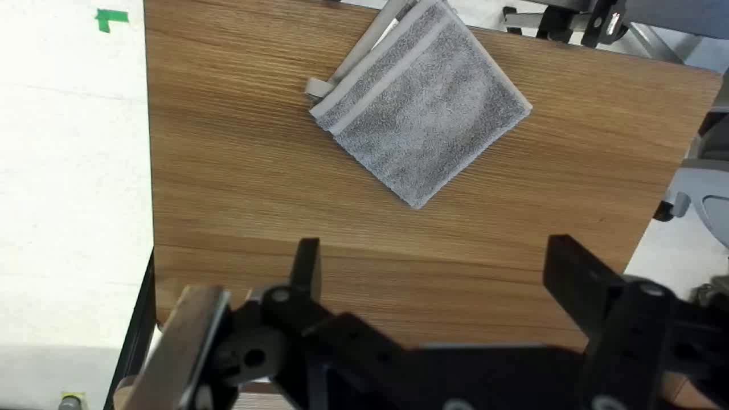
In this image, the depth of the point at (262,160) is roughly 46 cm.
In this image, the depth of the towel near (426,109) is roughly 44 cm.
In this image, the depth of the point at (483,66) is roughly 42 cm.
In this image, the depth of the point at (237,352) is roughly 11 cm.
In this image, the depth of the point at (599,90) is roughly 45 cm.
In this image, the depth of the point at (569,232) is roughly 53 cm.
